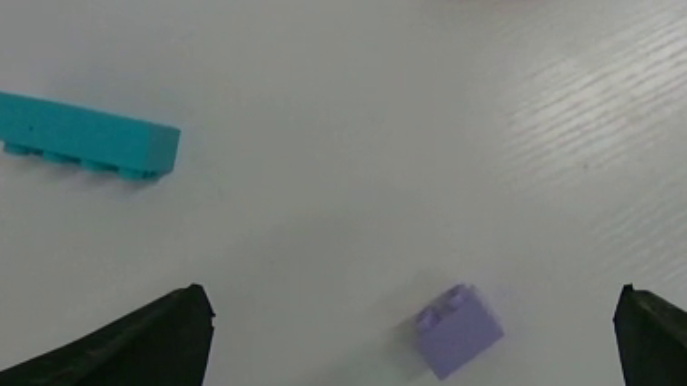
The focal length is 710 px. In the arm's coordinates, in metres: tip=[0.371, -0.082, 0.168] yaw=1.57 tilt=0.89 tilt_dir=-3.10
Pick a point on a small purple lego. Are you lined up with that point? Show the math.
Small purple lego: pixel (457, 327)
Spot straight below the gripper: (443, 266)
Error right in the image ~ 0.007 m
Error up in the image ~ -0.022 m
Image right, in the arm's axes = (cos(yaw), sin(yaw)) = (cos(1.57), sin(1.57)) = (0.001, 1.000)
Image up, in the arm's axes = (-sin(yaw), cos(yaw)) = (-1.000, 0.001)
Move = error right * image right + error up * image up = 0.007 * (0.001, 1.000) + (-0.022) * (-1.000, 0.001) = (0.022, 0.007) m
Target = tip + move = (0.371, -0.082) + (0.022, 0.007) = (0.393, -0.075) m
Length of the move = sqrt(0.022**2 + 0.007**2) = 0.023 m
Lined up (within 0.02 m)? 0.023 >= 0.02, so no
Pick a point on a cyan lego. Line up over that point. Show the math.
Cyan lego: pixel (135, 149)
Spot straight below the gripper: (443, 266)
Error right in the image ~ -0.120 m
Error up in the image ~ 0.049 m
Image right, in the arm's axes = (cos(yaw), sin(yaw)) = (cos(1.57), sin(1.57)) = (0.001, 1.000)
Image up, in the arm's axes = (-sin(yaw), cos(yaw)) = (-1.000, 0.001)
Move = error right * image right + error up * image up = -0.120 * (0.001, 1.000) + 0.049 * (-1.000, 0.001) = (-0.049, -0.120) m
Target = tip + move = (0.371, -0.082) + (-0.049, -0.120) = (0.322, -0.202) m
Length of the move = sqrt((-0.049)**2 + (-0.120)**2) = 0.130 m
Lined up to begin with (within 0.02 m)? 0.130 >= 0.02, so no
